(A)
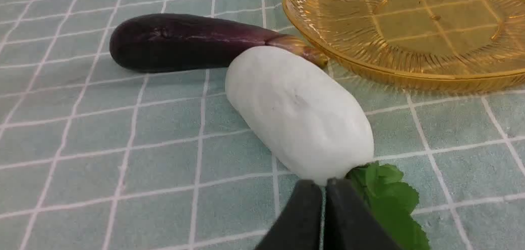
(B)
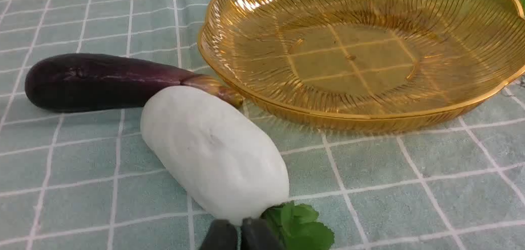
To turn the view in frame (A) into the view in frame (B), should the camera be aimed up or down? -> up
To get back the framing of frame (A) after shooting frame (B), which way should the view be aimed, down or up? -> down
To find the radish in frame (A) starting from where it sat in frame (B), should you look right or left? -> right
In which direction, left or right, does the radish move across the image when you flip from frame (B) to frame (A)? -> right
